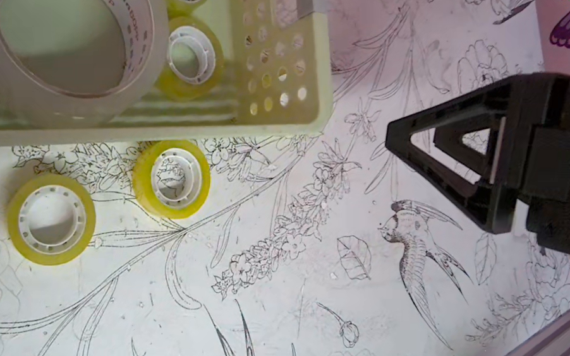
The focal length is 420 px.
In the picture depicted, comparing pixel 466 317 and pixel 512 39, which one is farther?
pixel 512 39

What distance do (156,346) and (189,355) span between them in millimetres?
25

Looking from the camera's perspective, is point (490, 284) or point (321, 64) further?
point (490, 284)

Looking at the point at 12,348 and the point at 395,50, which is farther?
the point at 395,50

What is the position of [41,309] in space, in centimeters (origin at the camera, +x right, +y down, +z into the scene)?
(-13.9, 7.1, 22.3)

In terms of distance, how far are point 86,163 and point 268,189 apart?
0.448 feet

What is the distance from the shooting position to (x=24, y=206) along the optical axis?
208 millimetres

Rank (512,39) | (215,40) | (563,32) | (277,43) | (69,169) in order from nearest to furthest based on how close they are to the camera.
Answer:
(69,169)
(277,43)
(215,40)
(512,39)
(563,32)

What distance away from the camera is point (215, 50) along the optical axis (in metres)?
0.287

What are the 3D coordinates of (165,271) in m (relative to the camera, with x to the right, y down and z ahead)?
(-0.081, 0.058, 0.271)

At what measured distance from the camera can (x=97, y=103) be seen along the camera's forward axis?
20.2 centimetres

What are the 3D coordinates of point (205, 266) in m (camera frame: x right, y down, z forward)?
(-0.057, 0.057, 0.289)

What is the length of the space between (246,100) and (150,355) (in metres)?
0.170

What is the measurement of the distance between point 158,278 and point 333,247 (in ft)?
0.501

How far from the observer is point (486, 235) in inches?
19.69

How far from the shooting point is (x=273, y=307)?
0.323m

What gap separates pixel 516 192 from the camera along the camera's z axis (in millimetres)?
206

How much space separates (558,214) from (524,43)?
45.1 centimetres

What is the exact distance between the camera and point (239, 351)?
30.2cm

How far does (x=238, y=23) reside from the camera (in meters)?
0.299

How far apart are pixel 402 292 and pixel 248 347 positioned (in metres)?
0.168

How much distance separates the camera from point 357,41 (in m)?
0.394

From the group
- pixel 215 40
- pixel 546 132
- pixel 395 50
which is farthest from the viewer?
pixel 395 50
